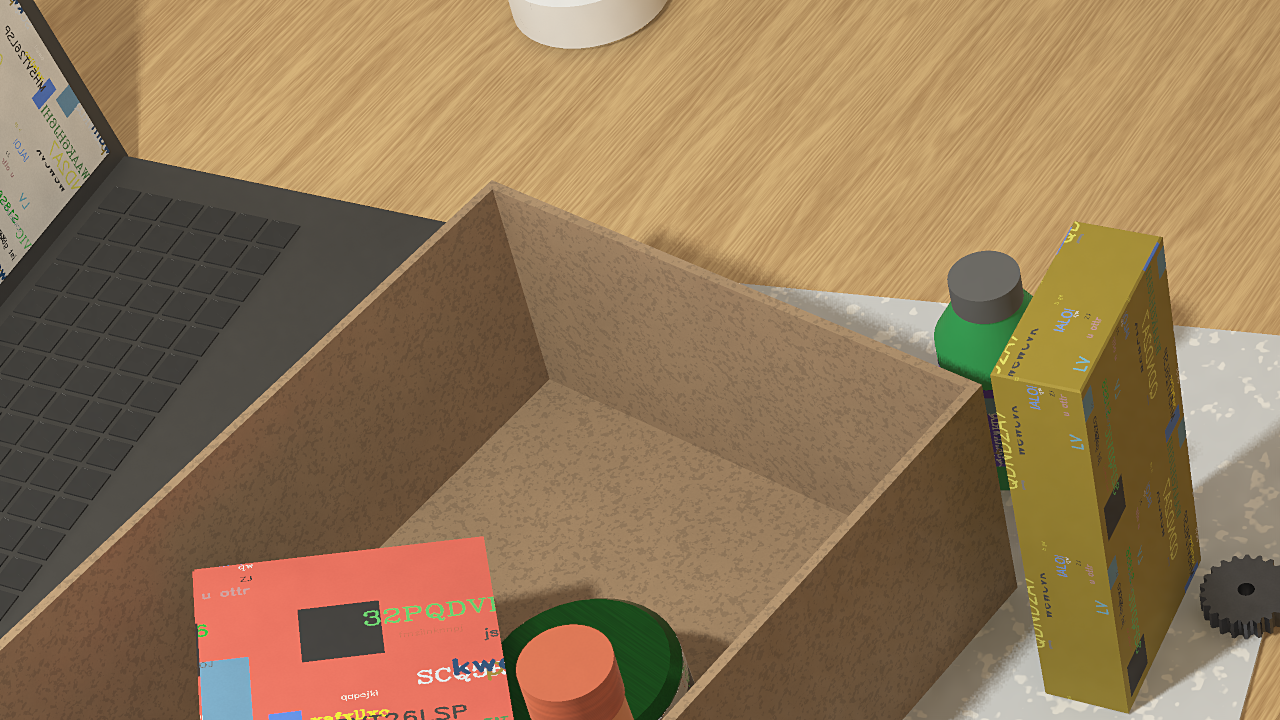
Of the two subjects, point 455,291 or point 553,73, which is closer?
point 455,291

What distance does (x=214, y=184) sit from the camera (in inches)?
66.19

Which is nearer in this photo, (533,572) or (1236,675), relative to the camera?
(1236,675)

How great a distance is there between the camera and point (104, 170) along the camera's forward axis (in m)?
1.70

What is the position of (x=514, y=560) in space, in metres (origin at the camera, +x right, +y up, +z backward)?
(-0.054, -0.087, -1.469)

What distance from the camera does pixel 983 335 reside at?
1.39 m

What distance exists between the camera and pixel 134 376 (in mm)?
1592

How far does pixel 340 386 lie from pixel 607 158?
0.896ft

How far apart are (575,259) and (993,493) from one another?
21.7cm

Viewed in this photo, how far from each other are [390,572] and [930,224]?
353 millimetres

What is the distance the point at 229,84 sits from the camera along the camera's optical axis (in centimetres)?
175.6

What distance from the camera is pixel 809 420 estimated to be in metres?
1.42

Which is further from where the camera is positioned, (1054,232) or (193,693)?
(1054,232)

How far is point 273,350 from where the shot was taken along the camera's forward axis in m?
1.59

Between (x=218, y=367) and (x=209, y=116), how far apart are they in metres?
0.20

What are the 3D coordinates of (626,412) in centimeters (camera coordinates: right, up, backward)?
(-0.6, -2.3, -151.8)

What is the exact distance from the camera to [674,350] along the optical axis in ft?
4.77

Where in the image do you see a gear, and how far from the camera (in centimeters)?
[1242, 596], 136.8 centimeters
